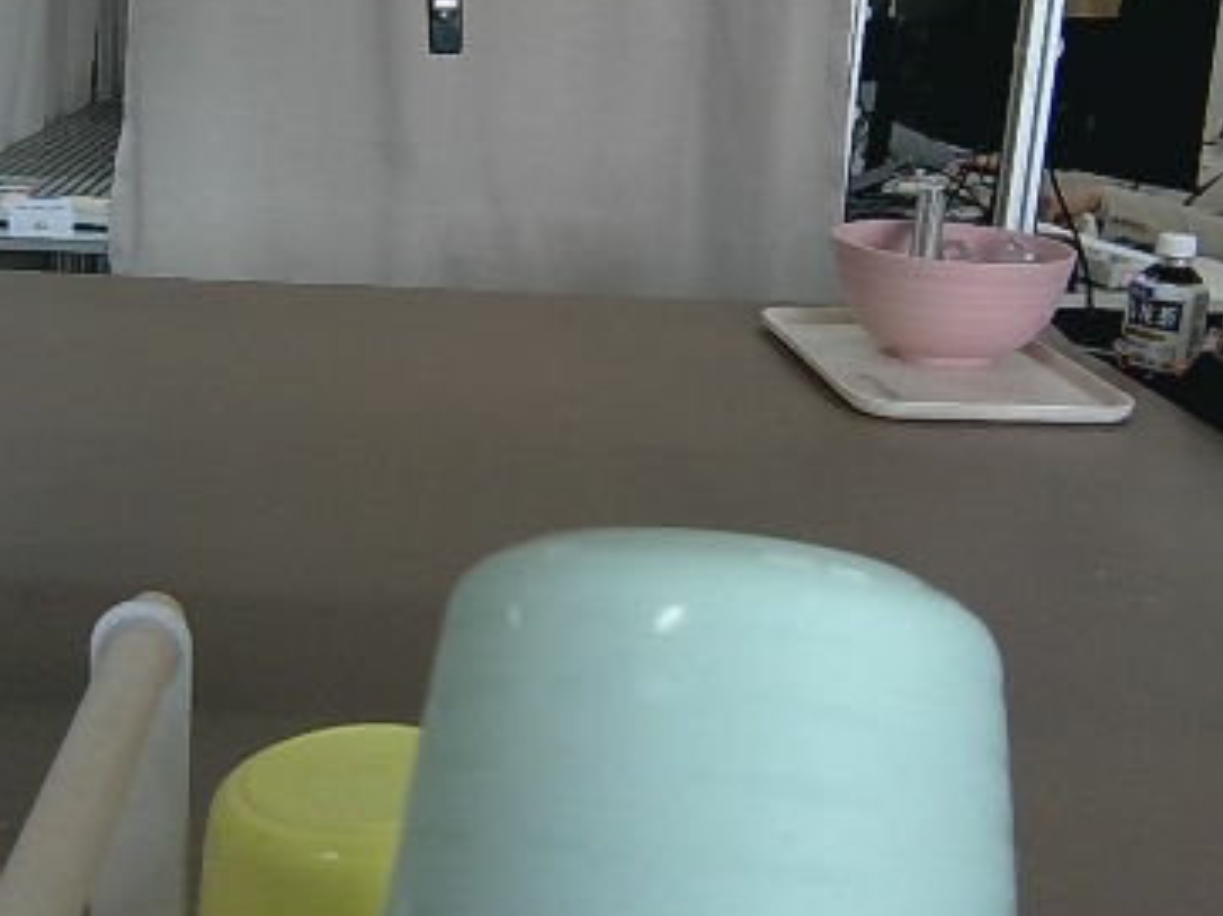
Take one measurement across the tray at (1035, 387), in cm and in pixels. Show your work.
True size ≈ 25.5 cm
Opposite edges: (792, 351), (1129, 408)
Size in pixels = sqrt((1129 - 792)^2 + (408 - 351)^2) = 342 px
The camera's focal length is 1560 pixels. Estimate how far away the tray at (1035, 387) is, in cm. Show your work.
Distance from the camera = focal length * true size / size in pixels = 1560 * 25.5 / 342 = 116.3 cm
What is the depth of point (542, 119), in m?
2.013
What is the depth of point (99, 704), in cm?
29.1
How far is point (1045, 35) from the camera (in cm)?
142.9
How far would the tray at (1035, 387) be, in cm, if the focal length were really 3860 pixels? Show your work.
Distance from the camera = focal length * true size / size in pixels = 3860 * 25.5 / 342 = 287.8 cm
